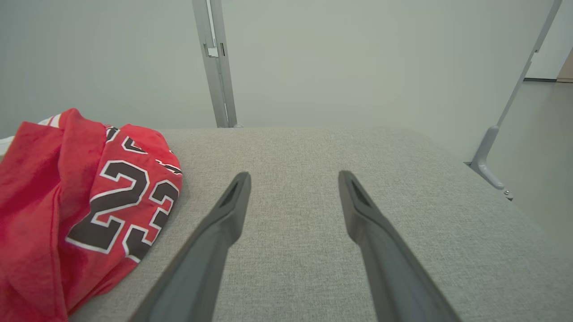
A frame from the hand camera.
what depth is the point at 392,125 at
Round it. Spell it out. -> Seventy-nine centimetres
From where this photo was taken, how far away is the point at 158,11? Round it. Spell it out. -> Sixty centimetres
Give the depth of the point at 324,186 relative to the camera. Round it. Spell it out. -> Twenty-nine centimetres
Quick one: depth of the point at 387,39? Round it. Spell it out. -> Sixty-five centimetres
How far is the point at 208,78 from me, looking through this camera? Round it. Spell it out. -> Seventy centimetres
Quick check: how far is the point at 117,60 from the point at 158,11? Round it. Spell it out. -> Twenty centimetres
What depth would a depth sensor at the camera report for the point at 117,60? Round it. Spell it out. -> Sixty-seven centimetres
